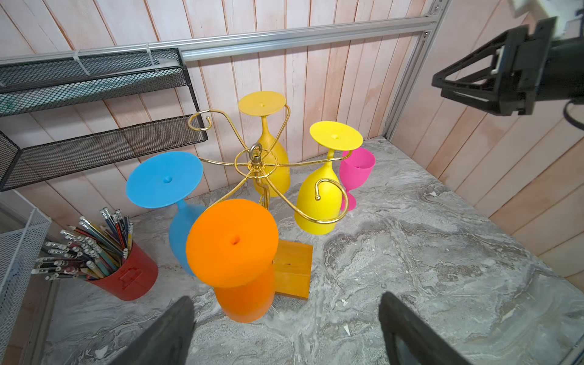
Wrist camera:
Query: What distance separates the surface at [80, 181] from the camera? Answer in centimetres.
Result: 49.9 centimetres
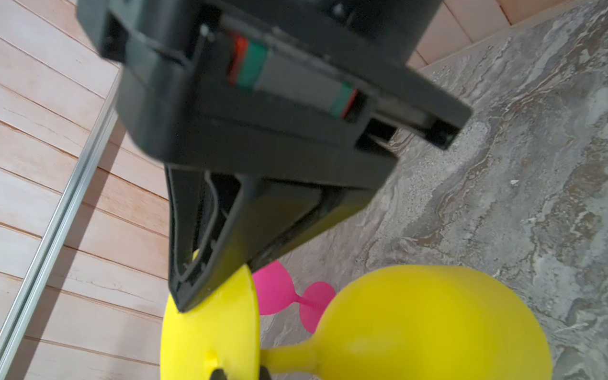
Query: What distance separates the surface at [604, 343] from the camera? Answer in centimetres.
Result: 30.9 centimetres
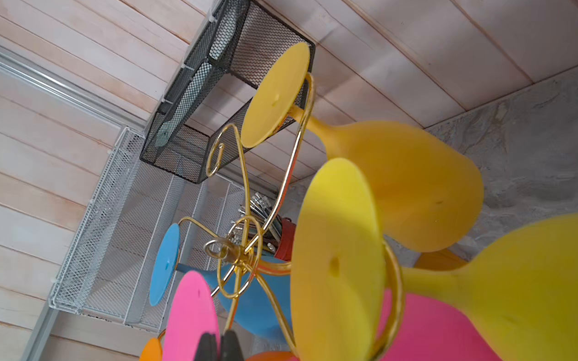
Query: What distance separates the surface at [116, 8] from the camera? Answer in centimetres.
Result: 44.7 centimetres
